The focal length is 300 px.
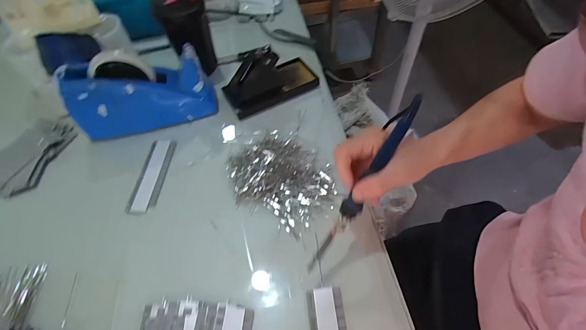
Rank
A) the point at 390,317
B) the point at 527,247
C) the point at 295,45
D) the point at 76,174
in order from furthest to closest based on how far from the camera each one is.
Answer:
the point at 295,45
the point at 76,174
the point at 527,247
the point at 390,317

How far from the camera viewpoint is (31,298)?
0.354 meters

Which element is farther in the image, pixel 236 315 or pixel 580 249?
pixel 236 315

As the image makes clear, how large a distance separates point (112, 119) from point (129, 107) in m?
0.036

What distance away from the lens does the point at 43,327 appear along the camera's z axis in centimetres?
33.1

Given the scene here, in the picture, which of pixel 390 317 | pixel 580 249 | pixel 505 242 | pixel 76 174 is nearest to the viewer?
pixel 580 249

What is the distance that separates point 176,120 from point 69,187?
0.601ft

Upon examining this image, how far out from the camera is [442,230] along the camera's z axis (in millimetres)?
524

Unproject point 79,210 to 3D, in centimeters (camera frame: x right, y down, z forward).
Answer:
(-30.0, 6.3, 42.4)

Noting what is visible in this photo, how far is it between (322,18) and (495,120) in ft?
4.109

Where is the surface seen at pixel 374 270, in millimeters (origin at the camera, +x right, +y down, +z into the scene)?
(97, 125, 358)

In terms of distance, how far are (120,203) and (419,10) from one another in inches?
32.65

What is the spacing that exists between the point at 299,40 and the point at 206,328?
53.0 centimetres

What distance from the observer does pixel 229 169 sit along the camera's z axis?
448mm

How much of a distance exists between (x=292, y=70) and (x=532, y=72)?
0.349m

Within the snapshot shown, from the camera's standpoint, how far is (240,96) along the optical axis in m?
0.521

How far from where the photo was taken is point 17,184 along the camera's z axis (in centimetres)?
45.1

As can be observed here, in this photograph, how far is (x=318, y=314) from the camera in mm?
328

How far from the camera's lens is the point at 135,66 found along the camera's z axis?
1.438 feet

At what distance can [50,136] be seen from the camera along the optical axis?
19.36 inches

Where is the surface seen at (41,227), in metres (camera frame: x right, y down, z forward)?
(-0.337, 0.084, 0.405)

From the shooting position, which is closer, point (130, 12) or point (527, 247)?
point (527, 247)

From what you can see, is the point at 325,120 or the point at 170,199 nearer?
the point at 170,199
